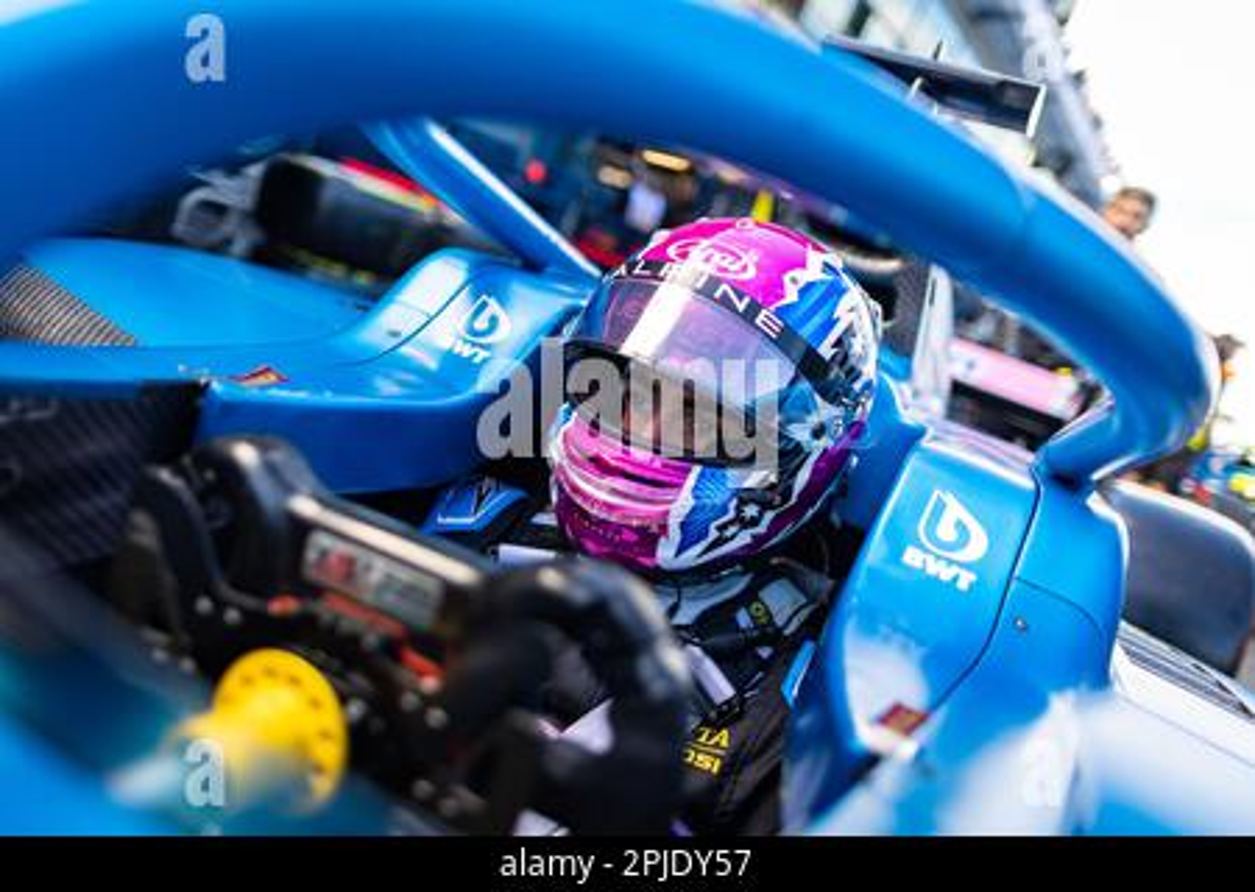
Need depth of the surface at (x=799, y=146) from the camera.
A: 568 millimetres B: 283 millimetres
A: 568 millimetres
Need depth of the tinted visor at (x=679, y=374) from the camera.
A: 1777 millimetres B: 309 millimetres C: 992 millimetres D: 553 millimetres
C: 992 millimetres
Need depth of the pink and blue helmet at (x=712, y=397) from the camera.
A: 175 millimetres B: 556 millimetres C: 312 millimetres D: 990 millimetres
D: 990 millimetres
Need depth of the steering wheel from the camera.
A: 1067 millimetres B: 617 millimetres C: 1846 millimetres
B: 617 millimetres
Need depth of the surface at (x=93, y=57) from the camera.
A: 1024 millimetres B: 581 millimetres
B: 581 millimetres
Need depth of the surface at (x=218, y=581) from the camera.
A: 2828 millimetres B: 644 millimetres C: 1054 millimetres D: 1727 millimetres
B: 644 millimetres
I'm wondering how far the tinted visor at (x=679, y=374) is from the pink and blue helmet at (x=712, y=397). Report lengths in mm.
30 millimetres
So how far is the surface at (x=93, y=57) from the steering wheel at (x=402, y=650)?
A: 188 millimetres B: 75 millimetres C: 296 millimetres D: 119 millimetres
C: 296 millimetres
